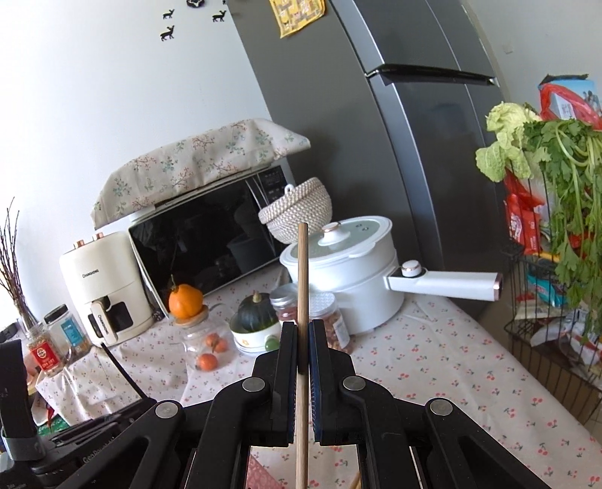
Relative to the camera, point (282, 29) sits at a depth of 69 centimeters.
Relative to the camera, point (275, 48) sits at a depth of 79 centimeters.
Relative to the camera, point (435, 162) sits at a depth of 62 centimeters.
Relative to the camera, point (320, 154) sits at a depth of 89 centimeters.
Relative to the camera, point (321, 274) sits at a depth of 48 centimeters.
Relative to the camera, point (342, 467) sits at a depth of 27 centimeters.
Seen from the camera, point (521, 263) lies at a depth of 42 centimeters.
